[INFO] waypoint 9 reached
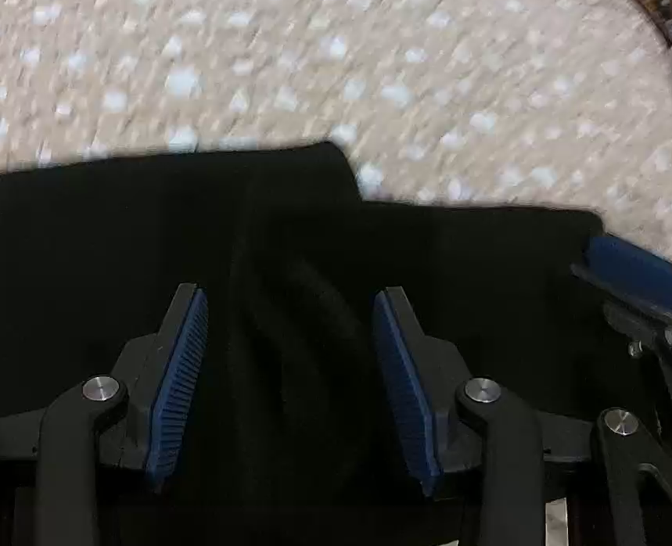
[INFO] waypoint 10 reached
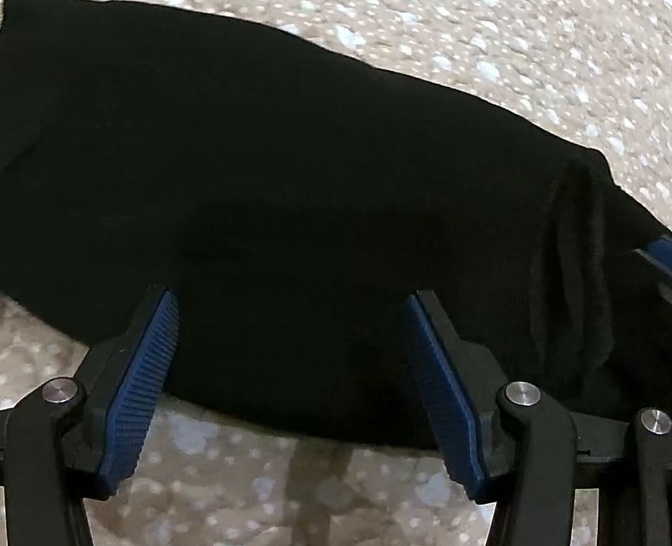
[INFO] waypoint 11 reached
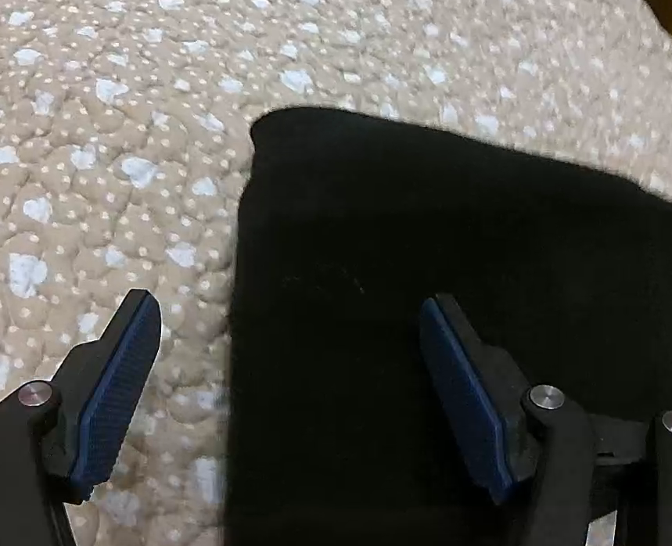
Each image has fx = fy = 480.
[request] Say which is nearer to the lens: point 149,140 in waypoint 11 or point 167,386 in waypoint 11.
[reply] point 167,386 in waypoint 11
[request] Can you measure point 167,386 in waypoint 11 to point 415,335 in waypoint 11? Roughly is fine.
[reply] approximately 8 centimeters
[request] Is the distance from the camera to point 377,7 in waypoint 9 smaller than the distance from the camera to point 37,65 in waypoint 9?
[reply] nope
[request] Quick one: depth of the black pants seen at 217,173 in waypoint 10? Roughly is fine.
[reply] approximately 15 centimeters
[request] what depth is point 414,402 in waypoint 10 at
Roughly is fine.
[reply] approximately 16 centimeters
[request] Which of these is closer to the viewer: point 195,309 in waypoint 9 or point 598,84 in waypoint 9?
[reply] point 195,309 in waypoint 9
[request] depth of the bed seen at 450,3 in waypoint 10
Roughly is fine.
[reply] approximately 28 centimeters
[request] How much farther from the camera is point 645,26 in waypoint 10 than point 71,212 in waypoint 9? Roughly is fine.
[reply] 26 centimeters
